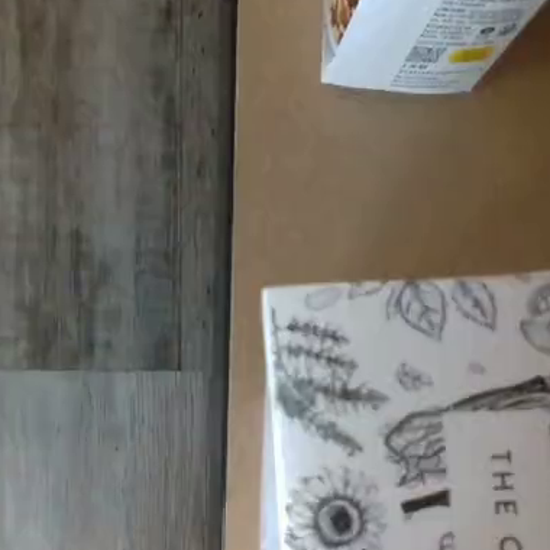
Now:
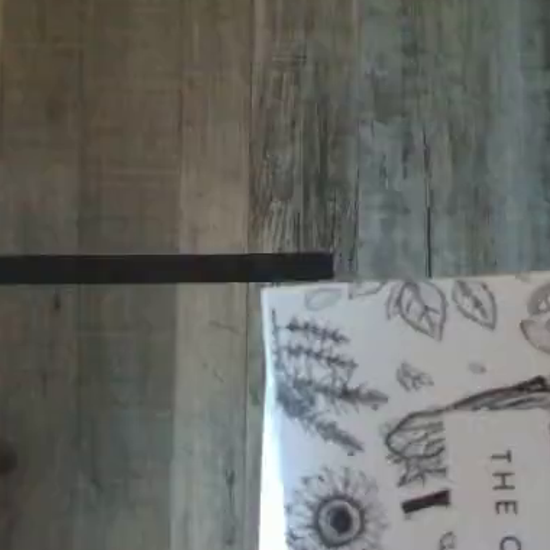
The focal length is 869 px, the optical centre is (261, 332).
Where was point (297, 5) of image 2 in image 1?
out of view
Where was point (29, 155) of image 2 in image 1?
out of view
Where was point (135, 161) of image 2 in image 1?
out of view
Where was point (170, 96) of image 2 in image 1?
out of view
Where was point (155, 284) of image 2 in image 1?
out of view
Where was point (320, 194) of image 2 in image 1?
out of view
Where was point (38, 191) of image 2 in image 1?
out of view
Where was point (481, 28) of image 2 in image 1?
out of view
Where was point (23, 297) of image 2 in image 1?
out of view
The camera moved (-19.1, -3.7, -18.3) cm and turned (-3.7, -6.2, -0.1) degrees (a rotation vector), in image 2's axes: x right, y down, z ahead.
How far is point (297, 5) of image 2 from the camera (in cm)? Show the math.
Same point in image 1: out of view, so can't triangulate
Depth by eye ~ 58.4 cm
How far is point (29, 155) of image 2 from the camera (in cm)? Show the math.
Same point in image 1: out of view, so can't triangulate
Depth by eye ~ 57.7 cm
